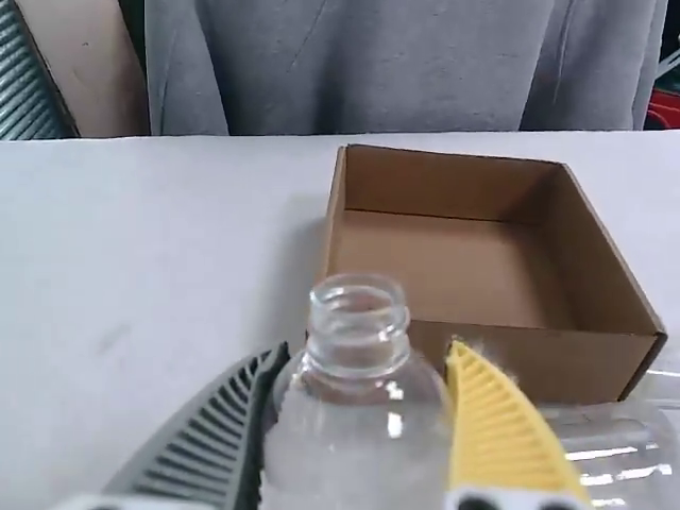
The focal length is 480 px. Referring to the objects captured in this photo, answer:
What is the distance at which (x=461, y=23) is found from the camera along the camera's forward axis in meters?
0.48

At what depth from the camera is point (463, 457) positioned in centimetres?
8.9

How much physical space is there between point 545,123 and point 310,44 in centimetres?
30.6

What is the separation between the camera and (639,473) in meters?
0.21

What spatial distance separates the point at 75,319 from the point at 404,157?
0.795 feet

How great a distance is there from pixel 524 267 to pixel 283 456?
0.27 meters

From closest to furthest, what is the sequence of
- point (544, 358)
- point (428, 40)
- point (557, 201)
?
point (544, 358), point (557, 201), point (428, 40)

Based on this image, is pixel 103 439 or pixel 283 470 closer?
pixel 283 470

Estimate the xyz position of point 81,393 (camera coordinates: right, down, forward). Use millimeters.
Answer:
(-136, 72, 252)

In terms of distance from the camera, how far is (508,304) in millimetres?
306

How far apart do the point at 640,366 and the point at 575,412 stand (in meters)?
0.04

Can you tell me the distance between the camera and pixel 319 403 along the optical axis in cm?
10.4

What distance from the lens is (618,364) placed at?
22.7 centimetres

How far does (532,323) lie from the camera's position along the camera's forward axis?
293 mm

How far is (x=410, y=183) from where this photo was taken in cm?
36.3

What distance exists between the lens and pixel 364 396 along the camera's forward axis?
10.3 cm

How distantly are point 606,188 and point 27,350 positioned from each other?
0.46 meters

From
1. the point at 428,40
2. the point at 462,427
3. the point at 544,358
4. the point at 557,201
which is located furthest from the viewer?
the point at 428,40

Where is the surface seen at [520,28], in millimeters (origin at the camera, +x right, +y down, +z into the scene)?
(182, -233, 492)

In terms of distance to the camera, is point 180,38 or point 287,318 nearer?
point 287,318

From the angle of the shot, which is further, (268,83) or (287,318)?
(268,83)

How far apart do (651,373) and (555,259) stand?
96mm

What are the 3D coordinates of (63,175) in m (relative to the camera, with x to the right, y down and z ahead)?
(-0.246, -0.071, 0.427)
